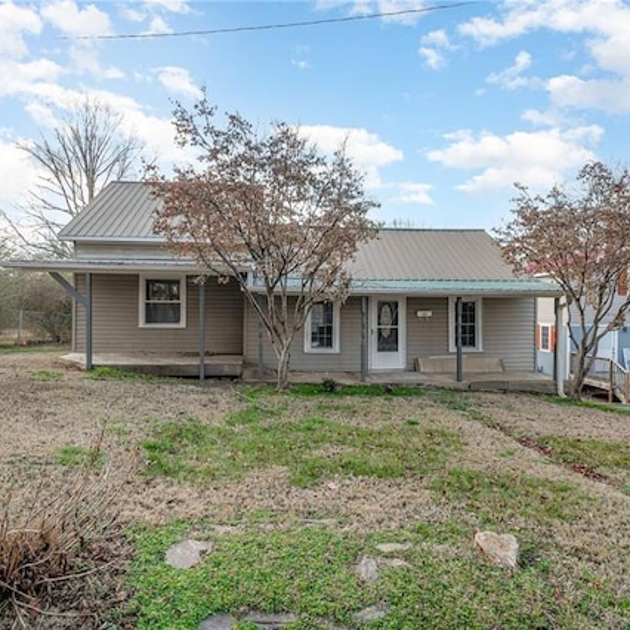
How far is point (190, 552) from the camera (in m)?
3.004
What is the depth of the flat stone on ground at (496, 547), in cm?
305.0
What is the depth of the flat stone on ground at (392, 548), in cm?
313.9
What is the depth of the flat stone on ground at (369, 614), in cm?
246.9
